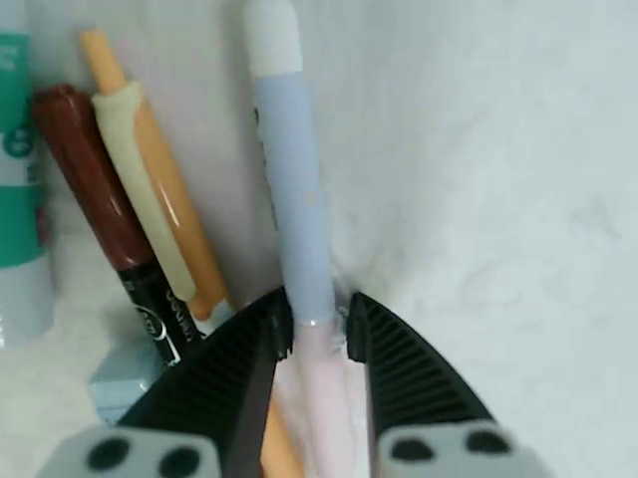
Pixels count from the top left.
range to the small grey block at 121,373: 0.15 metres
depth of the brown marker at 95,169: 0.13 metres
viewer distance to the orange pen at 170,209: 0.13 metres
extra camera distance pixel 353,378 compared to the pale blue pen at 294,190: 0.04 metres
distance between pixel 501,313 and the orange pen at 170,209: 0.11 metres
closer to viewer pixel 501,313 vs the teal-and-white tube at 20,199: The teal-and-white tube at 20,199
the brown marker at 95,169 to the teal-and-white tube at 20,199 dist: 0.02 metres
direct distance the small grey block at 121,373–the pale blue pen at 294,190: 0.09 metres
